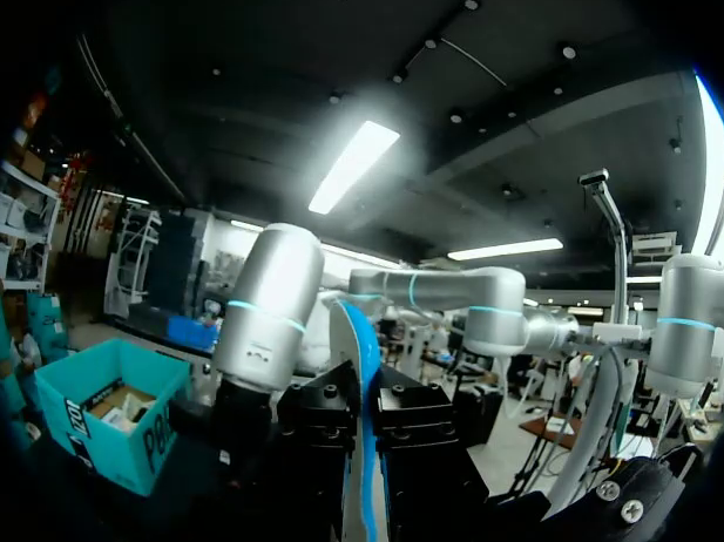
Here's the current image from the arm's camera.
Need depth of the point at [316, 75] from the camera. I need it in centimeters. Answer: The camera is separated from the point at [316, 75] by 169.0 centimeters.
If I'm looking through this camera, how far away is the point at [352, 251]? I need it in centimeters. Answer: The range from the camera to the point at [352, 251] is 514.5 centimeters.
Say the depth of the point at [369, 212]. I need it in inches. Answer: The z-distance from the camera to the point at [369, 212] is 157.0 inches.
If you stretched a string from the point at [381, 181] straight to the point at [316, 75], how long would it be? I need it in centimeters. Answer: The 3D distance between the point at [381, 181] and the point at [316, 75] comes to 178.6 centimeters.
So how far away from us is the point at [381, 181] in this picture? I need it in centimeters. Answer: The depth of the point at [381, 181] is 325.4 centimeters.
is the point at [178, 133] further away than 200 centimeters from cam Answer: yep
